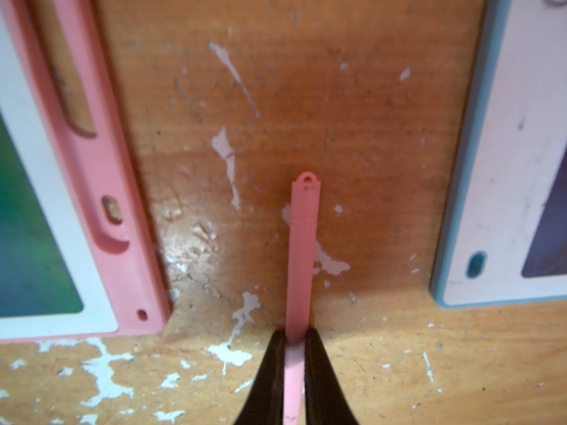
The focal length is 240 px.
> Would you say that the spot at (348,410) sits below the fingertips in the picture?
Yes
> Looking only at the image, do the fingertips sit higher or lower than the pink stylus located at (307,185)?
Lower
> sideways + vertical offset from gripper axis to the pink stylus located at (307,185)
Right: 0.2 cm / up: 6.3 cm
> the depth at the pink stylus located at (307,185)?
6.9 cm
